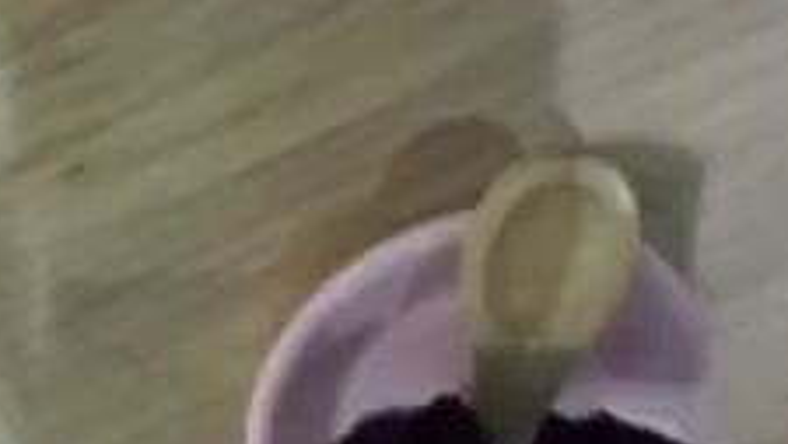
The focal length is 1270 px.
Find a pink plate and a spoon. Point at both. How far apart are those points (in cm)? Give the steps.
Pink plate: pixel (369, 354), depth ≈ 20.9 cm
Spoon: pixel (548, 267), depth ≈ 19.9 cm
Difference across the image ≈ 3.0 cm
Depth difference = 20.9 - 19.9 = 1.0 cm
Distance = sqrt(difference across the image^2 + depth difference^2) = sqrt(3.0^2 + 1.0^2) = 3.2 cm
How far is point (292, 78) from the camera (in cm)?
19.0
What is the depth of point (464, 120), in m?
0.198
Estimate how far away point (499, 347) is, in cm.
20.2
